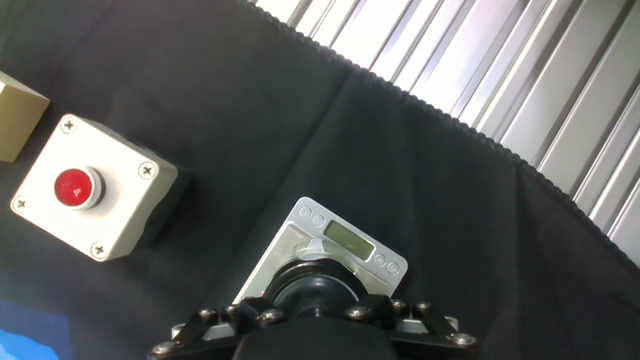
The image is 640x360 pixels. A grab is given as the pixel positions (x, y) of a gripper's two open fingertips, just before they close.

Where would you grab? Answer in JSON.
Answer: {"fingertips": [[64, 246], [130, 132]]}

